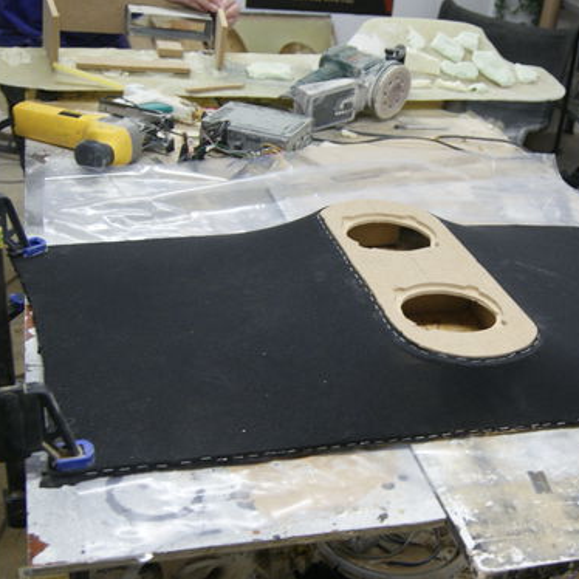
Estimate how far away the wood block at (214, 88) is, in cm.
202.8
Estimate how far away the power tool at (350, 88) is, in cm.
226.2
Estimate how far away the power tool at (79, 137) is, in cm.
183.6
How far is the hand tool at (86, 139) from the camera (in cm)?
183.6
